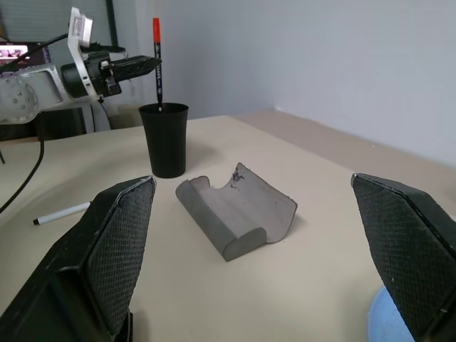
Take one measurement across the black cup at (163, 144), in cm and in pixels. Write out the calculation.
Real span ≈ 12.9 cm
Opposite edges: (163, 103), (163, 177)
Apparent span = 177 − 103 = 74 px
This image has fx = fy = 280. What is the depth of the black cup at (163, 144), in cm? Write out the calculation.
Distance = focal length × real span ÷ apparent span = 280 × 12.9 ÷ 74 = 48.8 cm
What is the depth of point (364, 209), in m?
0.091
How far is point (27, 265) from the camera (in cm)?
29.8
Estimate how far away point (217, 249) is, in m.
0.321
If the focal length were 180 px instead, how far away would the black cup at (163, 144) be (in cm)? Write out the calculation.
Distance = focal length × real span ÷ apparent span = 180 × 12.9 ÷ 74 = 31.4 cm
